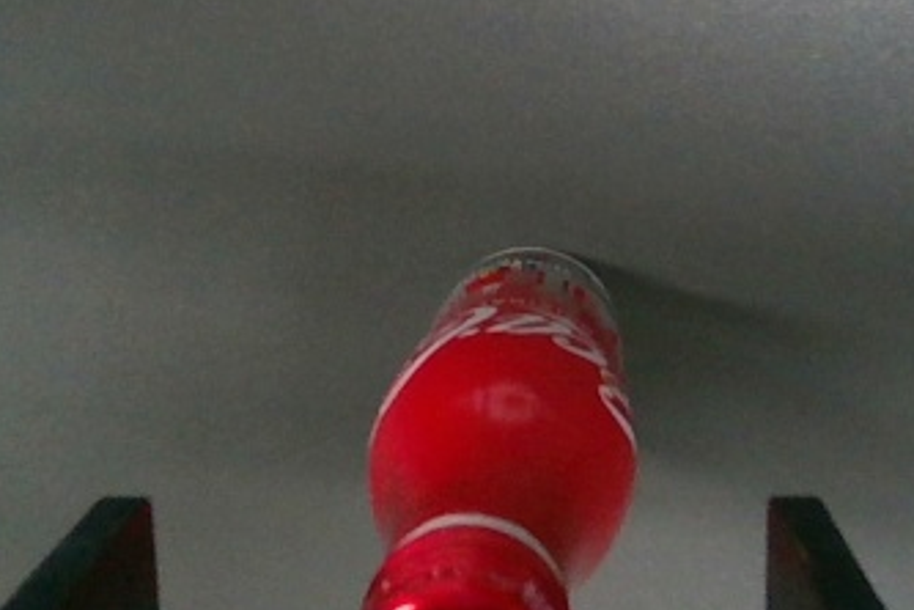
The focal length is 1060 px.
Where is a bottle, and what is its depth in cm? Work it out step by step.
Pixel: (506, 443)
Endpoints: (375, 506), (618, 529)
Size in the image = √((618 - 375)² + (529 - 506)²) = 244 px
True size ≈ 4.1 cm
Depth = focal length × true size / size in the image = 1060 × 4.1 / 244 = 17.8 cm
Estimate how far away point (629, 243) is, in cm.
30.3
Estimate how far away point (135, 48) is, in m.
0.308
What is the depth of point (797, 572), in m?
0.119
